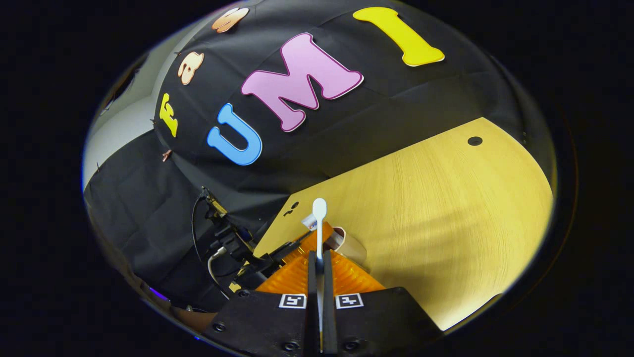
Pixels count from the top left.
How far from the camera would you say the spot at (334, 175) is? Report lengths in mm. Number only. 684
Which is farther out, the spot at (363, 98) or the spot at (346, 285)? spot at (363, 98)
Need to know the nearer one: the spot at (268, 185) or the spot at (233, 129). spot at (233, 129)
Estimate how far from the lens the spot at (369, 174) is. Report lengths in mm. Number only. 563
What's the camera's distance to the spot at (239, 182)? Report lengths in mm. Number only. 839
